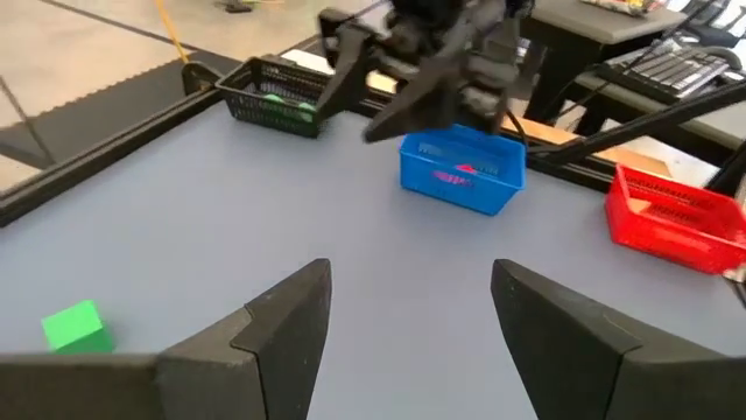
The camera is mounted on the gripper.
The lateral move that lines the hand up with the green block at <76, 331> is 8.4 inches left.
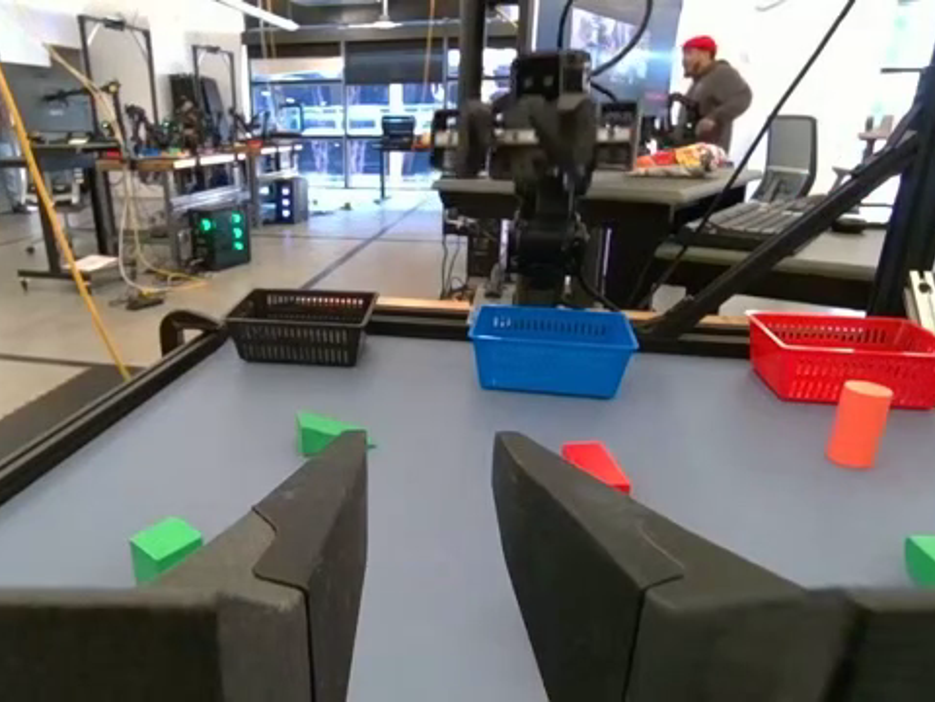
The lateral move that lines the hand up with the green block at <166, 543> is 5.0 inches left.
